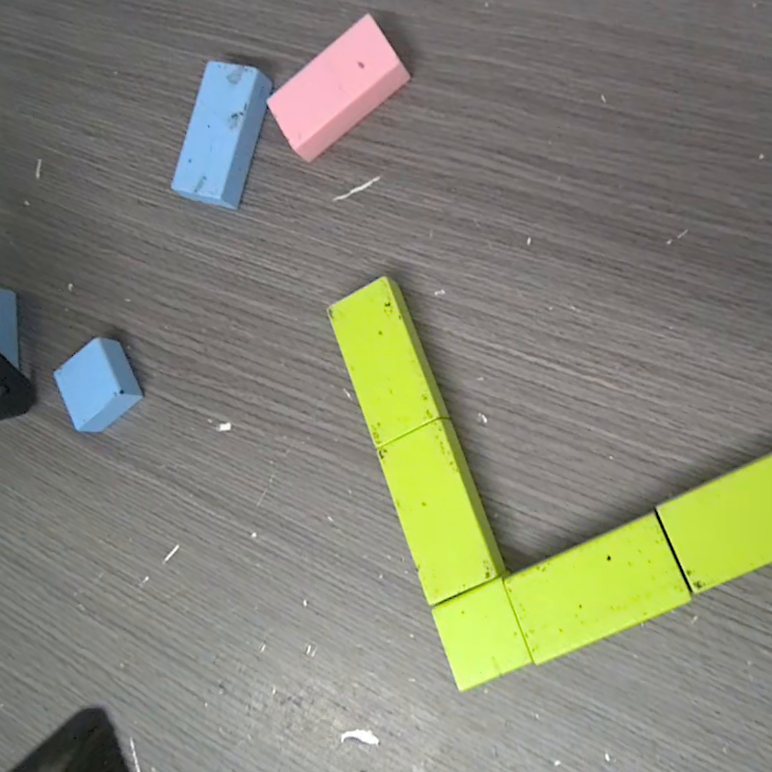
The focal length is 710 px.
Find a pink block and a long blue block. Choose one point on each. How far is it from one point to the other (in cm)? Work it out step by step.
Pink block: at (338, 89), depth ≈ 31.4 cm
Long blue block: at (220, 137), depth ≈ 33.0 cm
Gap in the image plane ≈ 6.0 cm
Depth gap = 33.0 − 31.4 = 1.6 cm
Distance = √(gap in the image plane² + depth gap²) = √(6.0² + 1.6²) = 6.2 cm
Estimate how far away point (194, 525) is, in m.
0.320
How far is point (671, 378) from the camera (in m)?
0.270
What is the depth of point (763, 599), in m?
0.248
